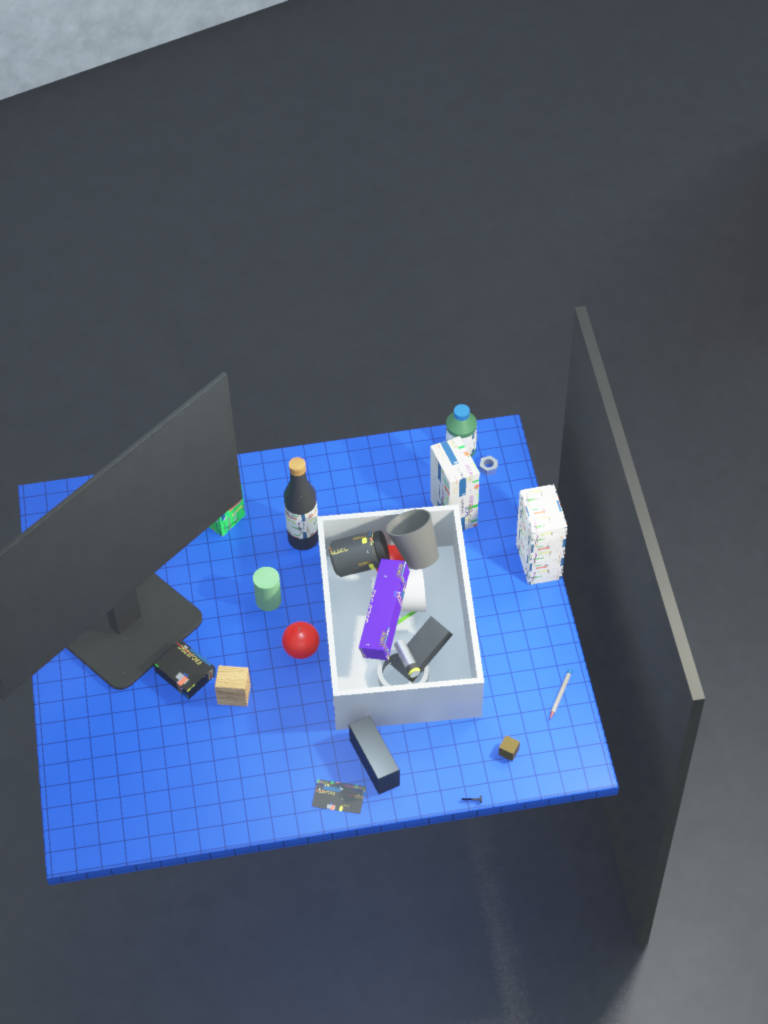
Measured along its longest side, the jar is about 0.10 m.
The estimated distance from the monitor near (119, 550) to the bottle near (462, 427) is 0.74 m.
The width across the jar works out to 0.07 m.
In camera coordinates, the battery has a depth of 3.45 m.
